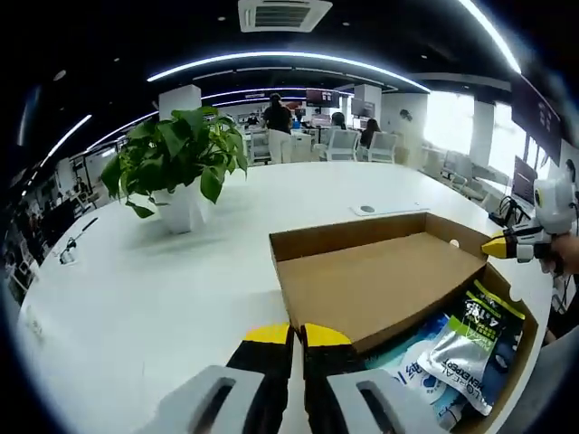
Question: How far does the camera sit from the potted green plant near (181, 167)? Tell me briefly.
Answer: Somewhere near 30.2 centimetres.

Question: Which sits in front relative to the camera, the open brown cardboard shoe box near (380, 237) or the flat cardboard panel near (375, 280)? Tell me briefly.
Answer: The flat cardboard panel is closer to the camera.

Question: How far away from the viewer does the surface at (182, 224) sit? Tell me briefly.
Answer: Its depth is about 40.4 centimetres.

